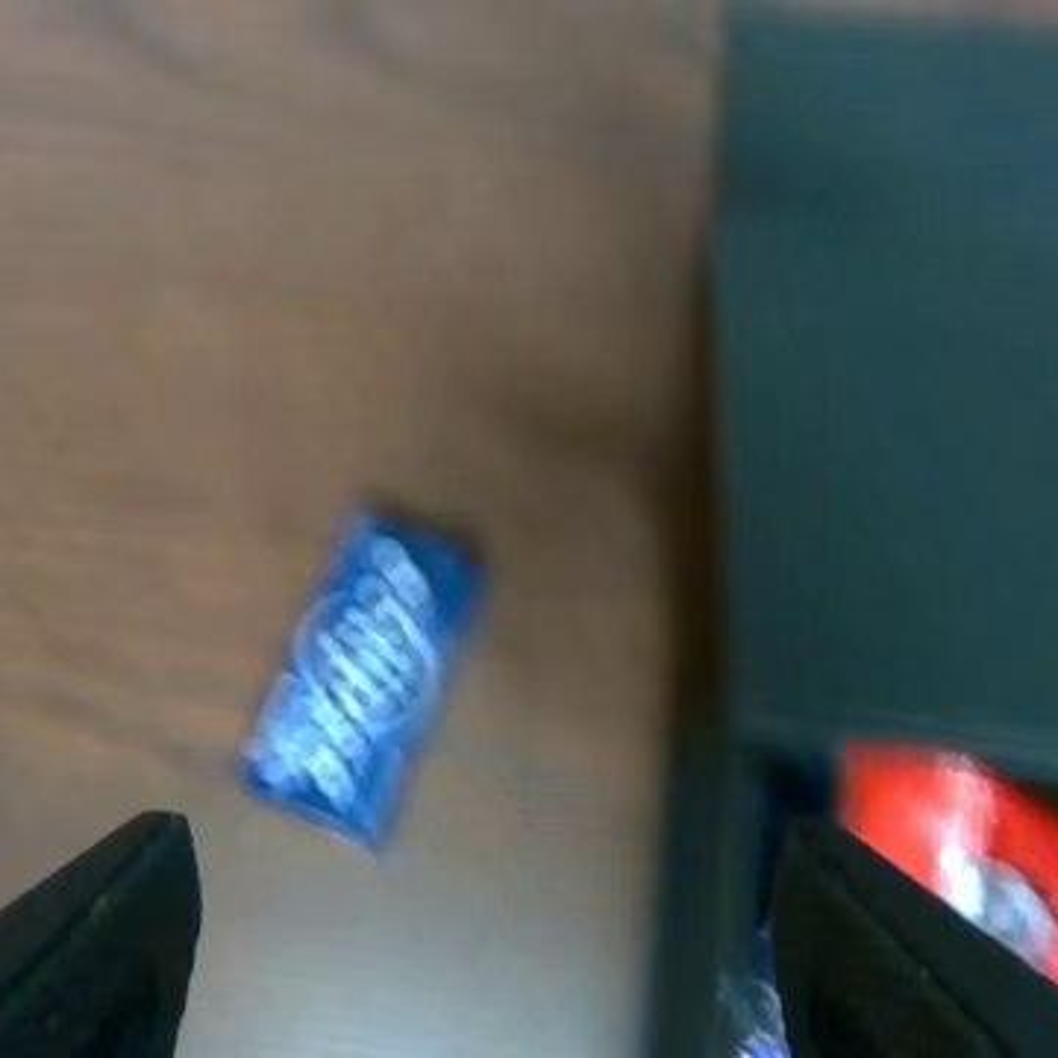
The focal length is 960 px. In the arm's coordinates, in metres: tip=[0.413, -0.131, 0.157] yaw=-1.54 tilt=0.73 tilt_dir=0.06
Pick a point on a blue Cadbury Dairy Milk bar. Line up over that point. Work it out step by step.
Blue Cadbury Dairy Milk bar: pixel (348, 709)
Spot straight below the gripper: (483, 822)
Gap right in the picture ≈ -0.034 m
Gap up in the picture ≈ 0.028 m
Picture right, in the arm's axes = (cos(yaw), sin(yaw)) = (cos(-1.54), sin(-1.54)) = (0.031, -1.000)
Picture up, in the arm's axes = (-sin(yaw), cos(yaw)) = (1.000, 0.031)
Move = gap right · picture right + gap up · picture up = -0.034 · (0.031, -1.000) + 0.028 · (1.000, 0.031) = (0.027, 0.035) m
New position = tip + move = (0.413, -0.131) + (0.027, 0.035) = (0.440, -0.096) m
Length of the move = √(0.027² + 0.035²) = 0.044 m
Lined up before moving (within 0.02 m)? 0.044 ≥ 0.02, so no
